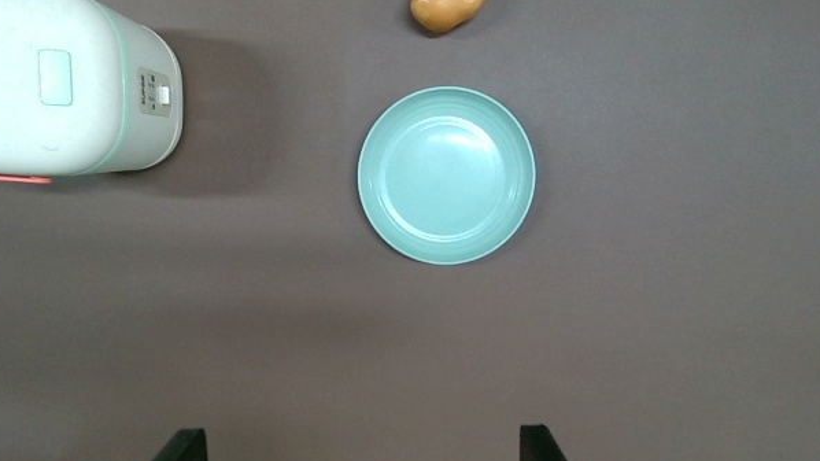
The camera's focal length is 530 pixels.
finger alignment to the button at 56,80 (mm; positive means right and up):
-276, +148
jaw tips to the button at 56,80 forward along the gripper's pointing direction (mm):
296
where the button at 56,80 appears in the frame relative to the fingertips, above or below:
above
